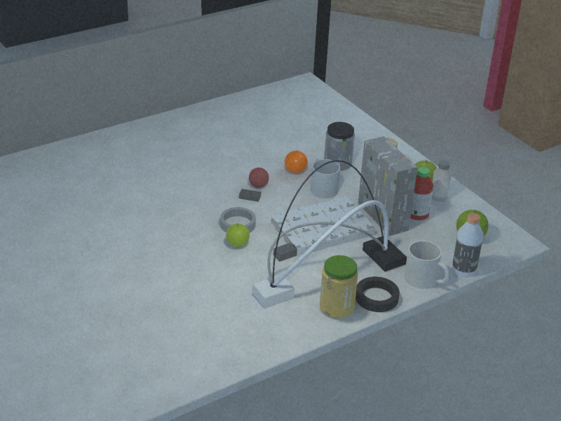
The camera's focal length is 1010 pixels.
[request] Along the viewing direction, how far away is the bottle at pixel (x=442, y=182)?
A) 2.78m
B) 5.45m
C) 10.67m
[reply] A)
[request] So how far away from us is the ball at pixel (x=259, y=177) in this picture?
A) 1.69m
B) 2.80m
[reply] B)
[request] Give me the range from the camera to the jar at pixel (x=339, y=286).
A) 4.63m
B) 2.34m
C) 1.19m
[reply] B)
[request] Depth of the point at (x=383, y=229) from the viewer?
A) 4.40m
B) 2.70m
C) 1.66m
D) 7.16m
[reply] B)
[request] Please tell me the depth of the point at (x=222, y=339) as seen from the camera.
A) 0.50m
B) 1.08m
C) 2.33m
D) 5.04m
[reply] C)
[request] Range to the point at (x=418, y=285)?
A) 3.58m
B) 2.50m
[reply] B)
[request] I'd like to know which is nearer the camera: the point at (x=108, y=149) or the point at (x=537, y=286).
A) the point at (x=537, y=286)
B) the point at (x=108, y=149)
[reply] B)
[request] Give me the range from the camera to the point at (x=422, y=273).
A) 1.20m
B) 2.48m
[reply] B)
